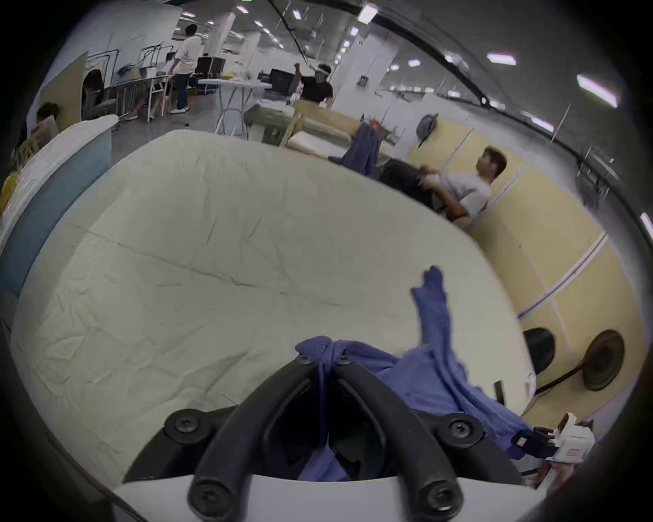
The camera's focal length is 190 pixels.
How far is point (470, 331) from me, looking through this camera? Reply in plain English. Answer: Around 50.4 cm.
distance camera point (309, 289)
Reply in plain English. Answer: Close to 37.1 cm.
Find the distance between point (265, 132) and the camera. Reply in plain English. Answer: 159.2 cm.
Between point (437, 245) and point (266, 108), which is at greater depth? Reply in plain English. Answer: The more distant is point (266, 108).
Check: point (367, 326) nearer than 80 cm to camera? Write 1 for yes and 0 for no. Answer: 1
